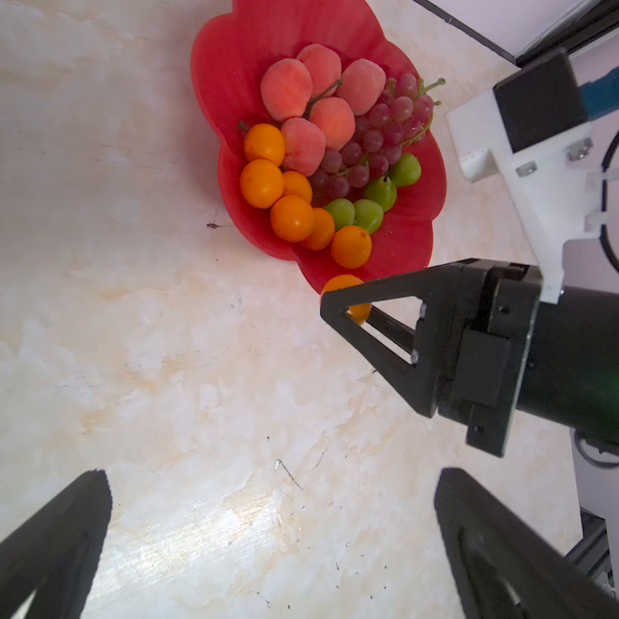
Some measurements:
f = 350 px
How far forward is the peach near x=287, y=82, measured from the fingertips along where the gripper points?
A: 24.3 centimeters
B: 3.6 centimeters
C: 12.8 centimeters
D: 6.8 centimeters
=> A
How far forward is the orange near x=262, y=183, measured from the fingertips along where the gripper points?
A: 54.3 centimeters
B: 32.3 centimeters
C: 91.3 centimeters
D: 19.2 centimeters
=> D
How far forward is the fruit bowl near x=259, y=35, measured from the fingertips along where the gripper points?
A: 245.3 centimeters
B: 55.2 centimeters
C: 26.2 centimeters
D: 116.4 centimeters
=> C
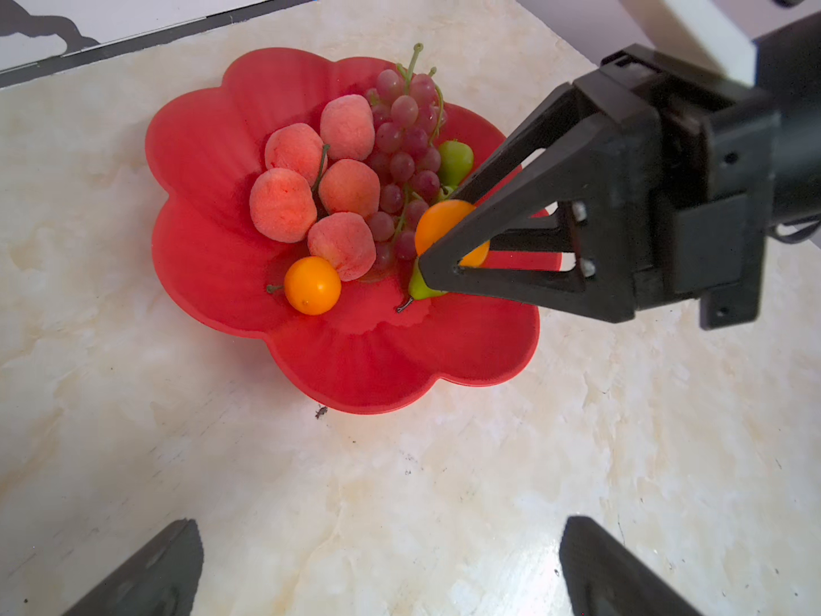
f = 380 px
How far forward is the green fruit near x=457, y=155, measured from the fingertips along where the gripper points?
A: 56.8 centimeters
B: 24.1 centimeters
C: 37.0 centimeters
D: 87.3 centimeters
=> B
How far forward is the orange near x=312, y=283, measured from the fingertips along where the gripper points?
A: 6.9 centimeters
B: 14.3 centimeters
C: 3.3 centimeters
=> B
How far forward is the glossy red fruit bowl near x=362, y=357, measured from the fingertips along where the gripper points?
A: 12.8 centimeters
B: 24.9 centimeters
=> A
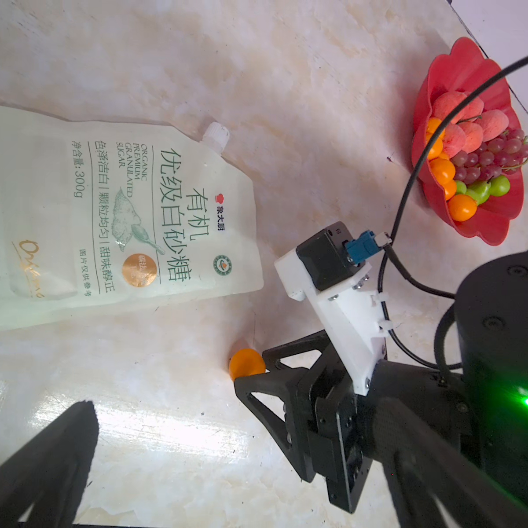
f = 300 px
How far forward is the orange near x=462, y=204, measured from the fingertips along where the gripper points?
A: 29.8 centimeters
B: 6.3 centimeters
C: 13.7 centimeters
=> A
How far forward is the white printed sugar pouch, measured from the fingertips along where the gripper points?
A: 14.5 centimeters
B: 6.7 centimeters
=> A
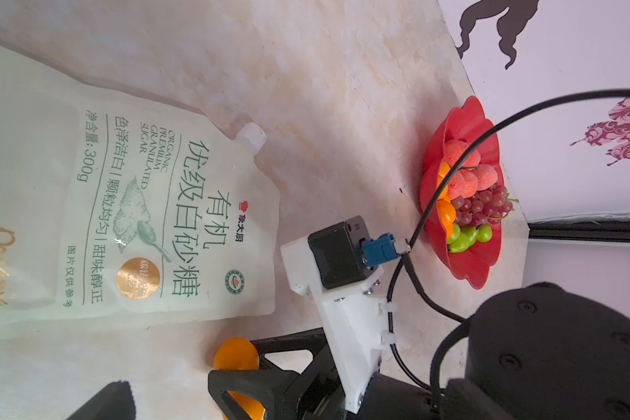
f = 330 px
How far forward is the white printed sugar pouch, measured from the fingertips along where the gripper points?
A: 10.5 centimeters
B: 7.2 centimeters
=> A
